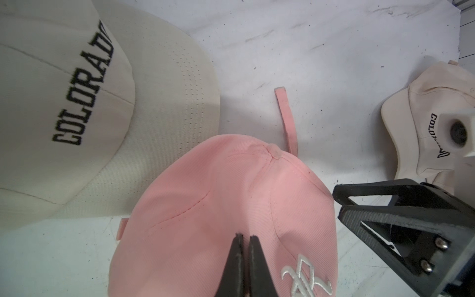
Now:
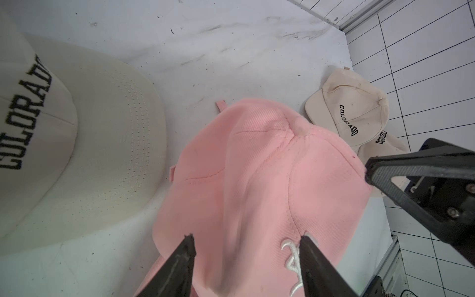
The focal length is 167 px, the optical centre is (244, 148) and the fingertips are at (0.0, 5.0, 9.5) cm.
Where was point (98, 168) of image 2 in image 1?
[149, 152]
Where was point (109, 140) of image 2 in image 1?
[162, 124]
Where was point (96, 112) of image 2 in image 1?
[153, 90]
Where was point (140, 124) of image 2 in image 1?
[194, 109]
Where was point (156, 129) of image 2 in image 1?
[209, 117]
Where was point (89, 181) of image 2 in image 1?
[140, 164]
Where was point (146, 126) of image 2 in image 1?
[200, 112]
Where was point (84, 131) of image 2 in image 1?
[140, 110]
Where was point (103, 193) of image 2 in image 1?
[150, 178]
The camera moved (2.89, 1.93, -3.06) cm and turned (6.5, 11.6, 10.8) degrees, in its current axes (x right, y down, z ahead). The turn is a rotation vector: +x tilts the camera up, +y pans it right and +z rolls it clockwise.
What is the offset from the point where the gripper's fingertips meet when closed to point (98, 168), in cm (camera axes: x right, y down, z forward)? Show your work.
In image 1: (149, 152)
Lens distortion: small
Corrected for the turn = (149, 152) rotated by (-6.5, -11.6, -10.8) degrees = (101, 198)
Shift in y = 198 − 168 = 30 px
Pixels from centre = 198 − 148 = 50 px
Depth = (focal length × move down − pixels from centre × move ahead) ÷ shift = (167 × 1.93 − 50 × (-3.06)) ÷ 30 = (322.31 − (-153)) ÷ 30 = 475.31 ÷ 30 = 15.8 cm
Right of the camera = (x − centre x) × depth ÷ focal length = (98 − 244) × 15.8 ÷ 167 = -13.8 cm
Down from the camera = (y − centre y) × depth ÷ focal length = (168 − 148) × 15.8 ÷ 167 = 1.9 cm
From the fingertips = (right, down, depth) − fingertips = (-13.8, 1.9, 15.8) − (0.0, 5.0, 9.5) = (-13.8, -3.1, 6.3) cm
Between the fingers? no
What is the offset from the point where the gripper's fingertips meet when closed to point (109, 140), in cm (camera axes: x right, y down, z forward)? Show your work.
In image 1: (162, 124)
Lens distortion: small
Corrected for the turn = (162, 124) rotated by (-6.5, -11.6, -10.8) degrees = (114, 162)
Shift in y = 162 − 140 = 22 px
Pixels from centre = 162 − 148 = 14 px
Depth = (focal length × move down − pixels from centre × move ahead) ÷ shift = (167 × 1.93 − 14 × (-3.06)) ÷ 22 = (322.31 − (-42.84)) ÷ 22 = 365.15 ÷ 22 = 16.6 cm
Right of the camera = (x − centre x) × depth ÷ focal length = (109 − 244) × 16.6 ÷ 167 = -13.4 cm
Down from the camera = (y − centre y) × depth ÷ focal length = (140 − 148) × 16.6 ÷ 167 = -0.8 cm
From the fingertips = (right, down, depth) − fingertips = (-13.4, -0.8, 16.6) − (0.0, 5.0, 9.5) = (-13.4, -5.8, 7.1) cm
Between the fingers? no
